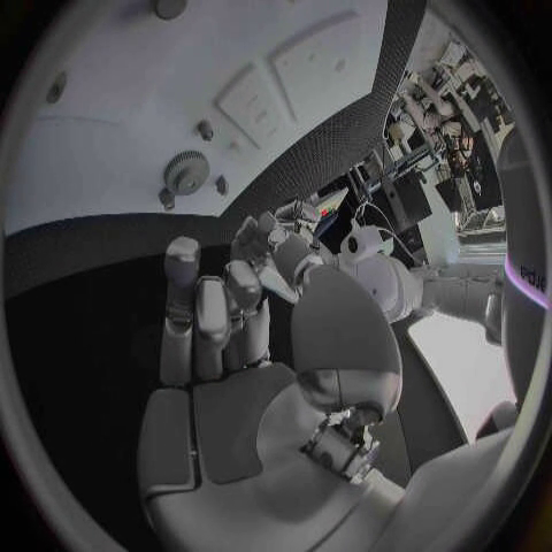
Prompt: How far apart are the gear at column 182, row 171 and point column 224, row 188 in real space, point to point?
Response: Approximately 8.0 centimetres

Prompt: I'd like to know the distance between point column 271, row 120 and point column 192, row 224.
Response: Approximately 23.3 centimetres

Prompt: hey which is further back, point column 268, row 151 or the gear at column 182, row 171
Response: Point column 268, row 151

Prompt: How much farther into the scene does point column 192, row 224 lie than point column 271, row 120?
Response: Approximately 13.5 centimetres

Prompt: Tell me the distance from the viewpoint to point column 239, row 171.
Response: Approximately 24.3 centimetres

